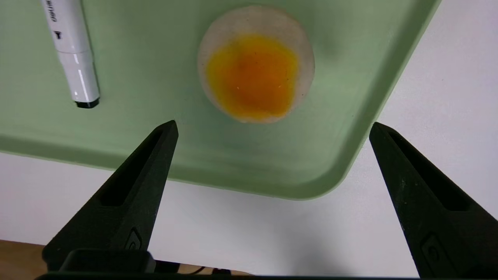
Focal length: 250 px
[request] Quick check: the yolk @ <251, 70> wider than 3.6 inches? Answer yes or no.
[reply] No.
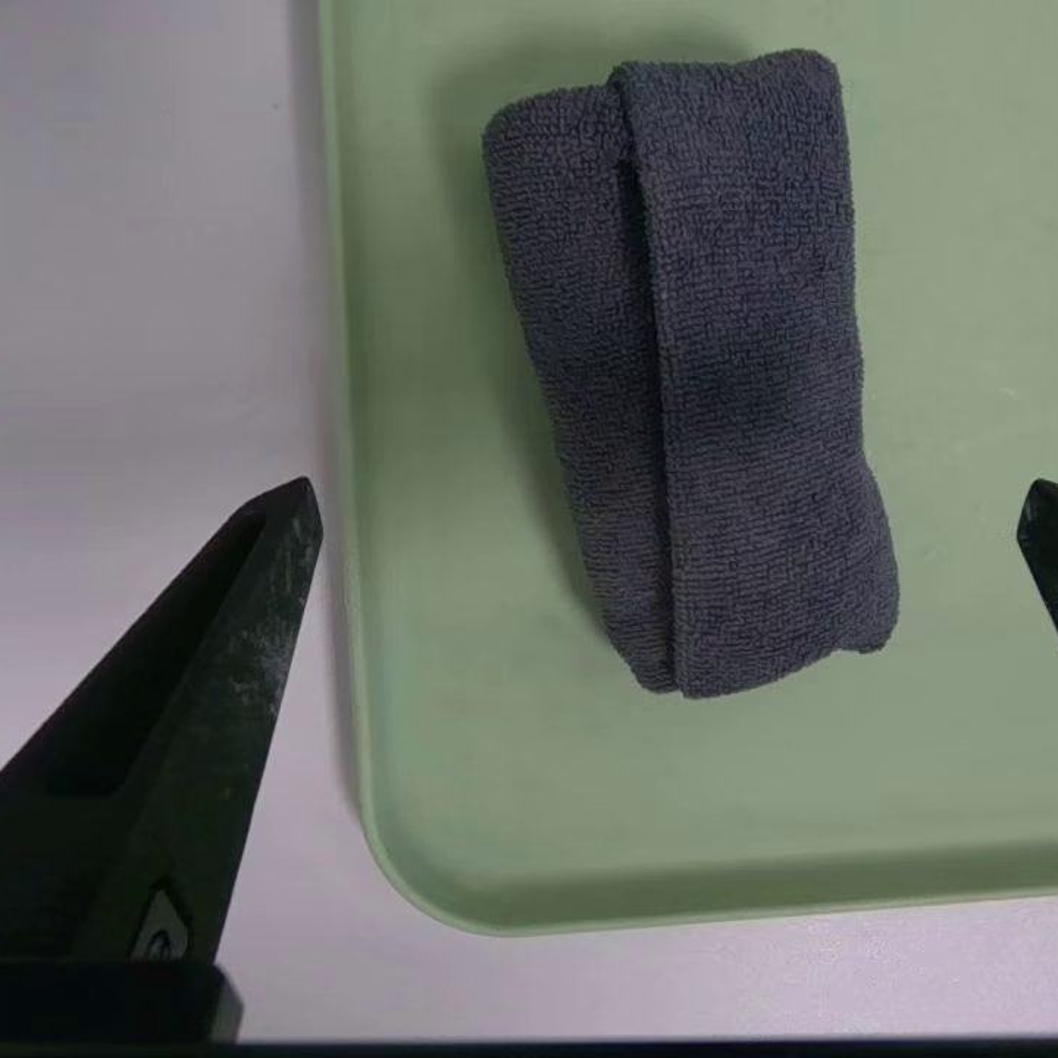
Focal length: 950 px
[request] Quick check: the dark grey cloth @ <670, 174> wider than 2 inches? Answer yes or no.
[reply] Yes.
